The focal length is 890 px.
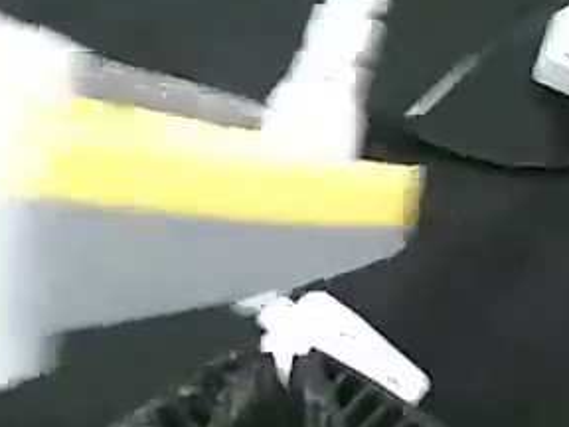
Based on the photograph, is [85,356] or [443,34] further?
[443,34]

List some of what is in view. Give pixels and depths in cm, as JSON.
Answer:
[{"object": "held plug", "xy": [338, 64], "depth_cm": 14.2}]

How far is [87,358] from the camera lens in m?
0.294

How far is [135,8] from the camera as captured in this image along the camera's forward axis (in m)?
0.336

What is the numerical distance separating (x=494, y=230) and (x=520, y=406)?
0.209 feet

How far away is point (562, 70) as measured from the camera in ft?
1.117

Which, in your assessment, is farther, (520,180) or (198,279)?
(520,180)

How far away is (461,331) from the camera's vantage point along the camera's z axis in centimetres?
31.0

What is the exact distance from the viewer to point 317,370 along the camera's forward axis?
4.98 inches

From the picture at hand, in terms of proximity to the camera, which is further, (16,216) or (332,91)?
(332,91)

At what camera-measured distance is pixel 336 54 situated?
5.61 inches

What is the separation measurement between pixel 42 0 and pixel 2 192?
260 mm

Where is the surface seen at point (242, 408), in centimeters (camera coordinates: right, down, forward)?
(-0.5, 2.4, 11.3)

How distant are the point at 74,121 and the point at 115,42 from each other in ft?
0.809

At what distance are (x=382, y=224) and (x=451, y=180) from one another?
8.30 inches

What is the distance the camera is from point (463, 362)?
30.6 centimetres

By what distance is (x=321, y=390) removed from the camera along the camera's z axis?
12.0 cm

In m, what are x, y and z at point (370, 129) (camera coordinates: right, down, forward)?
(0.032, -0.031, 0.331)
